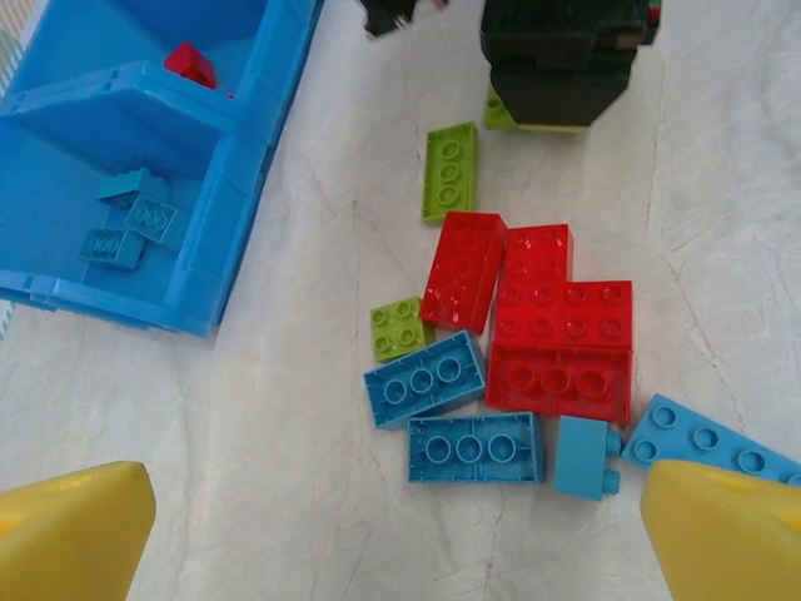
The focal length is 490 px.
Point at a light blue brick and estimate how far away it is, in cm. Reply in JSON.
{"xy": [588, 441], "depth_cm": 20.2}
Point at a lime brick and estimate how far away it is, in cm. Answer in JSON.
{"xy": [402, 332], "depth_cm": 26.9}
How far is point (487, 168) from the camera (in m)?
0.302
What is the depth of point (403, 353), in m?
0.268
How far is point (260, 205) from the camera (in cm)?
39.0
